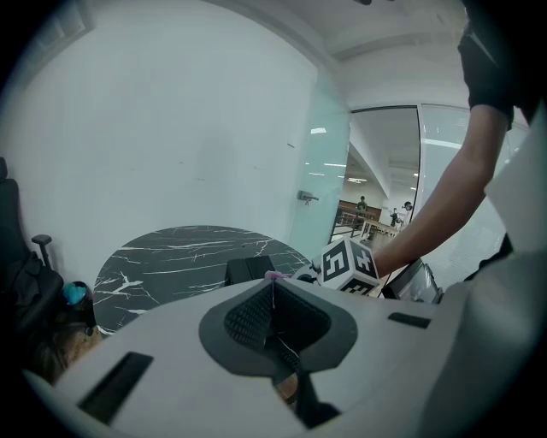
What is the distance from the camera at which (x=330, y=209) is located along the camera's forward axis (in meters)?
1.51

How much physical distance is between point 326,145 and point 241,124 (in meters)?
0.92

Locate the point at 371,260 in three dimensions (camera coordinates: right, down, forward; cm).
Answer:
(15.2, 6.7, 16.7)

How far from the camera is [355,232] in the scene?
3.68 metres

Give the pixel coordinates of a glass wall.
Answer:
(321, 198)

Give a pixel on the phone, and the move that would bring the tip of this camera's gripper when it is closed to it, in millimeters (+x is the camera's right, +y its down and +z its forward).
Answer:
(249,269), offset (-68, 75, 193)

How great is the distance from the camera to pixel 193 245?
503mm

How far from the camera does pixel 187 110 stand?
52.8 centimetres

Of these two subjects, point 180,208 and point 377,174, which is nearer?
point 180,208

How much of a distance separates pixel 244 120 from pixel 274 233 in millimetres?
893

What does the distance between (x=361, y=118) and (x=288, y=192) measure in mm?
1912

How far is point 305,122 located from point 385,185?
4107 mm

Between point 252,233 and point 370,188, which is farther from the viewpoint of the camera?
point 370,188

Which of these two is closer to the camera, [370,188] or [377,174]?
[377,174]

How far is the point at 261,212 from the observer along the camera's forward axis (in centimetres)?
98.0

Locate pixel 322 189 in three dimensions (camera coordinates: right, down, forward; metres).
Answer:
(0.532, -0.299, 1.325)

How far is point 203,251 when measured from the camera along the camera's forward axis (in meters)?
0.47

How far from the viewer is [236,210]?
2.842 ft

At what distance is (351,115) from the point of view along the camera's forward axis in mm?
1366
